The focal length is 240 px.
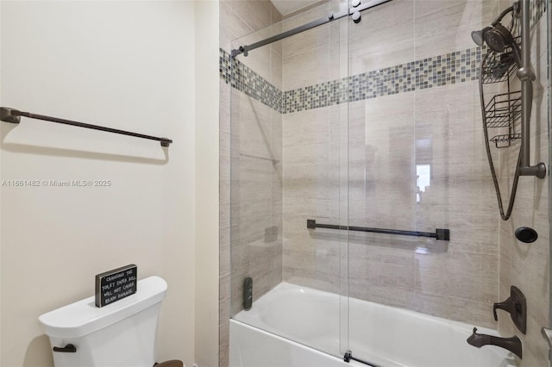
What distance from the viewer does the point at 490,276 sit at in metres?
1.38

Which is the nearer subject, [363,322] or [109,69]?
[109,69]

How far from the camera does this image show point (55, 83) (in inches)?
36.1

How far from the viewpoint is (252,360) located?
1.46m

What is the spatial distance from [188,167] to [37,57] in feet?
2.52

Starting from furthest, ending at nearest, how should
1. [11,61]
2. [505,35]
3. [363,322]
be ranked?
[363,322], [505,35], [11,61]

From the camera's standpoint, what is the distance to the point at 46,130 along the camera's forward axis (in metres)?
0.90

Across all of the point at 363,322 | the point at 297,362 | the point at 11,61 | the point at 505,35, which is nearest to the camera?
the point at 11,61

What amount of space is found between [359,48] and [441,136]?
798mm

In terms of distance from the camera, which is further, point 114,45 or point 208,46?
point 208,46

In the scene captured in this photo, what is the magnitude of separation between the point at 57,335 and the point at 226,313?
856 mm

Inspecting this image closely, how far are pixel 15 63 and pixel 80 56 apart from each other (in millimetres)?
215

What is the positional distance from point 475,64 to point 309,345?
1850mm

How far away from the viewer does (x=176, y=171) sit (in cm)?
139

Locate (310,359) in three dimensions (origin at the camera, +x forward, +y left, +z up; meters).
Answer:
(1.29, -0.18, -0.93)

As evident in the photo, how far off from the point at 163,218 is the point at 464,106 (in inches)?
72.1

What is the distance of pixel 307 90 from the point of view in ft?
6.21

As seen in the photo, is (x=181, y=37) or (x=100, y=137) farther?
(x=181, y=37)

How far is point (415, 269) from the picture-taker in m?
1.59

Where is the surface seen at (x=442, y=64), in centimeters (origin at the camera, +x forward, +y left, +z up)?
(149, -101, 73)

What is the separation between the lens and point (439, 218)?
152 cm

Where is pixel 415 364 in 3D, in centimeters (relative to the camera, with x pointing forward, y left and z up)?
(142, -80, -105)

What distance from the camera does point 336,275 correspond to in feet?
5.74
